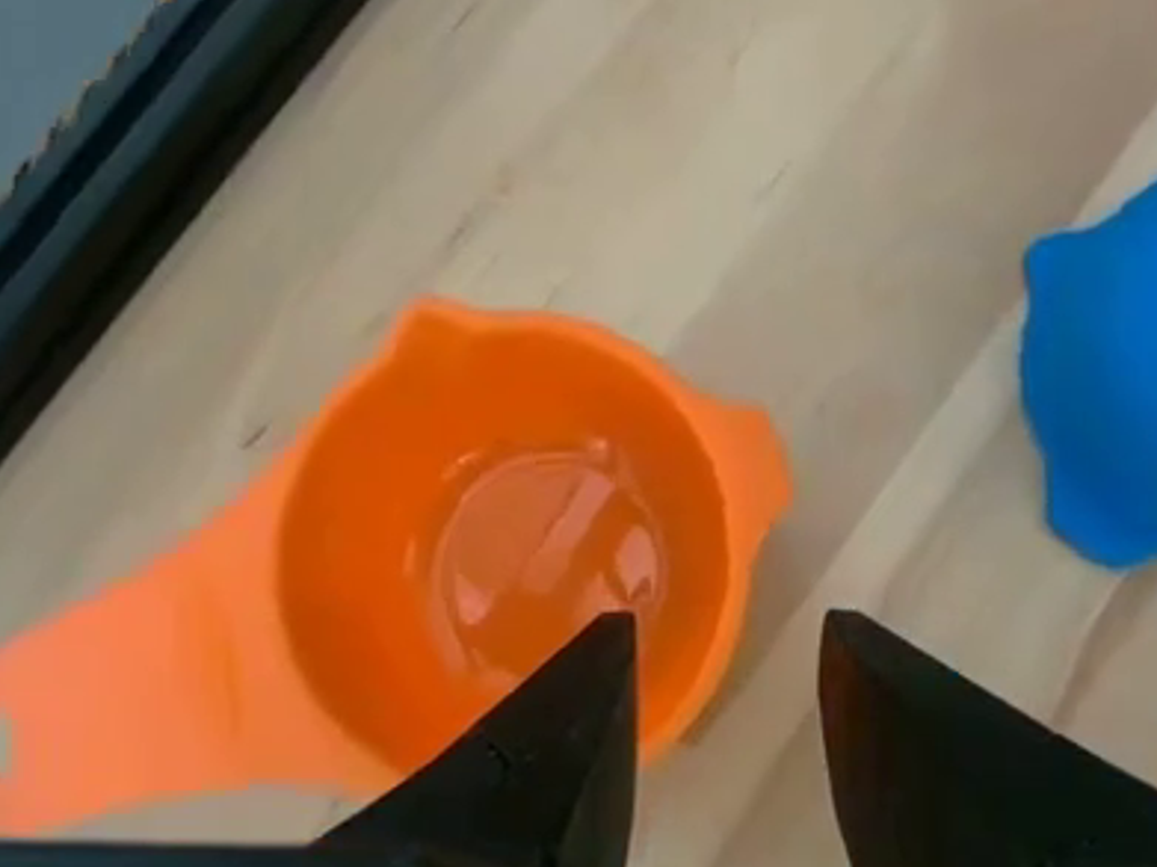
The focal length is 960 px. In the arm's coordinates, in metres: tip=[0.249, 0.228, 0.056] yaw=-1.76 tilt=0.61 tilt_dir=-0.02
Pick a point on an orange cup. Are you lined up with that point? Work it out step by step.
Orange cup: at (510, 566)
Going straight down, the gripper lands at: (735, 677)
Gap right in the image ≈ -0.036 m
Gap up in the image ≈ 0.018 m
Image right, in the arm's axes = (cos(yaw), sin(yaw)) = (cos(-1.76), sin(-1.76)) = (-0.188, -0.982)
Image up, in the arm's axes = (-sin(yaw), cos(yaw)) = (0.982, -0.188)
Move = gap right * image right + gap up * image up = -0.036 * (-0.188, -0.982) + 0.018 * (0.982, -0.188) = (0.024, 0.032) m
Target = tip + move = (0.249, 0.228) + (0.024, 0.032) = (0.273, 0.260) m
Length of the move = sqrt(0.024^2 + 0.032^2) = 0.040 m
Lined up (within 0.02 m)? 0.040 >= 0.02, so no
